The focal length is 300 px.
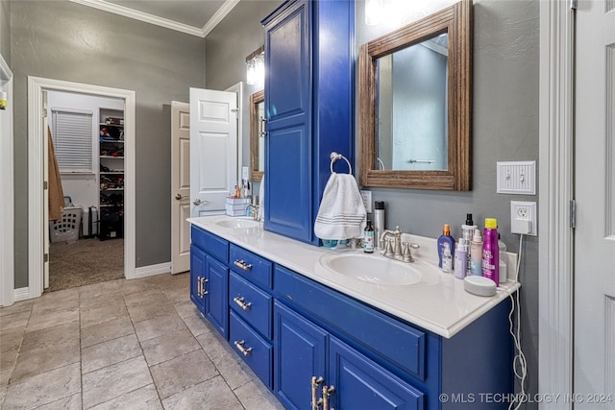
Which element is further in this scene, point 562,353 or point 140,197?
point 140,197

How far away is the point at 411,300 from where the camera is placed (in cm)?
93

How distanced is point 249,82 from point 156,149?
1582 mm

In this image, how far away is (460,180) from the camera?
4.10ft

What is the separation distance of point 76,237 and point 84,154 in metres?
1.60

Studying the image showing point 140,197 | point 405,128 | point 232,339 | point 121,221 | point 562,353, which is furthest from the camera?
point 121,221

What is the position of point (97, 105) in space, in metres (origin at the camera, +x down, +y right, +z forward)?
(-1.91, -4.02, 5.80)

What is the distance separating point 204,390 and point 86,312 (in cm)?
166

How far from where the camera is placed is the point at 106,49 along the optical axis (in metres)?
3.25

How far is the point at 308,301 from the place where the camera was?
48.5 inches

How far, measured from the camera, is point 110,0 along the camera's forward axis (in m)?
3.14

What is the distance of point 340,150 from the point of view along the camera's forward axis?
5.51 ft

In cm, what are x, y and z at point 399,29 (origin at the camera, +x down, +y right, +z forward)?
(-85, 45, 147)

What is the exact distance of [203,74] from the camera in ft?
12.6

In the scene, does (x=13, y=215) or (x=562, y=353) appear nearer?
(x=562, y=353)

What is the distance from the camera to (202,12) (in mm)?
3354

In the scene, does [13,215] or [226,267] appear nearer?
[226,267]

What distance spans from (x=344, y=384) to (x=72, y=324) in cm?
244

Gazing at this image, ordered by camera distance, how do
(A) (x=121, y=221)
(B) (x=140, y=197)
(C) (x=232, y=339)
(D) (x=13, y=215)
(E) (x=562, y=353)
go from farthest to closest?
1. (A) (x=121, y=221)
2. (B) (x=140, y=197)
3. (D) (x=13, y=215)
4. (C) (x=232, y=339)
5. (E) (x=562, y=353)

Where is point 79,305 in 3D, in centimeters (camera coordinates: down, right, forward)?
(92, -208, 276)

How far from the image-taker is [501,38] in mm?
1135

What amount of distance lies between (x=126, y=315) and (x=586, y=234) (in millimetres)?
3043

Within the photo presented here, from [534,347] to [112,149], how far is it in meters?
7.04
